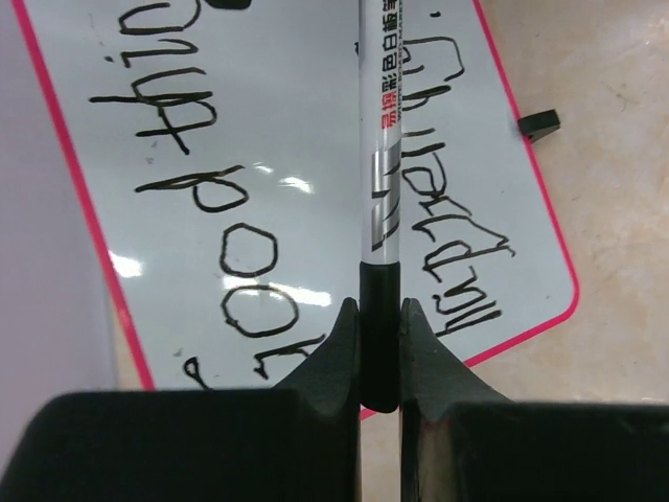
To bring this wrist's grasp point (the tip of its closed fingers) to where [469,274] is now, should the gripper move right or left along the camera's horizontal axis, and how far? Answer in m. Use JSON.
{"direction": "right", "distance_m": 0.077}

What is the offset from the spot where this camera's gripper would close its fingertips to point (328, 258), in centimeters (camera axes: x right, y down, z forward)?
(-2.0, -1.4, 13.7)

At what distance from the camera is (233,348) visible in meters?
0.27

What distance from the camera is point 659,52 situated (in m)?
0.31

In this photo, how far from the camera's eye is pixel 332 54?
30.5 cm

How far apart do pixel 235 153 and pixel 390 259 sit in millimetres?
192

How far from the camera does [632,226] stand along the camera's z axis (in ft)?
1.07

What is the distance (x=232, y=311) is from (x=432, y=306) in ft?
0.41

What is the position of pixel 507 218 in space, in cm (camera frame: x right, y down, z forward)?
(12.7, -2.4, 31.9)

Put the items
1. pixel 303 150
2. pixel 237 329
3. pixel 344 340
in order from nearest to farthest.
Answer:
1. pixel 344 340
2. pixel 237 329
3. pixel 303 150

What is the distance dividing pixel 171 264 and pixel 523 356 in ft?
0.97

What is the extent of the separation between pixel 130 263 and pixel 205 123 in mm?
91

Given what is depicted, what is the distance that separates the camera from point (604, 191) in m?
0.34

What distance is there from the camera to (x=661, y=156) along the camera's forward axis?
0.31 meters

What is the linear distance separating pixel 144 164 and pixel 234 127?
2.18 inches

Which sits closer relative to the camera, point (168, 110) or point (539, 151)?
point (168, 110)

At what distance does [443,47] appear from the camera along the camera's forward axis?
32.7 cm

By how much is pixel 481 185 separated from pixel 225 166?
0.17 m

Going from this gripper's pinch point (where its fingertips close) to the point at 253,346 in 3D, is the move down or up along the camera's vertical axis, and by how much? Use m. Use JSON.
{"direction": "down", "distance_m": 0.036}

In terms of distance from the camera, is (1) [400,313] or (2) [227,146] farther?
(2) [227,146]

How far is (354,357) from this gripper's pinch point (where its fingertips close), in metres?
0.05

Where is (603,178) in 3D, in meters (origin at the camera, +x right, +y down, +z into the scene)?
(0.213, -0.058, 0.335)

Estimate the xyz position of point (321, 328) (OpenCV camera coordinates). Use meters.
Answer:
(-0.007, 0.047, 0.278)

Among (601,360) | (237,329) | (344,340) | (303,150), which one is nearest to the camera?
(344,340)

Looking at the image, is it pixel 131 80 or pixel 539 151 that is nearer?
pixel 131 80

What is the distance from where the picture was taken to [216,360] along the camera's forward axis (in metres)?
0.26

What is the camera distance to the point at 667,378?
0.33 metres
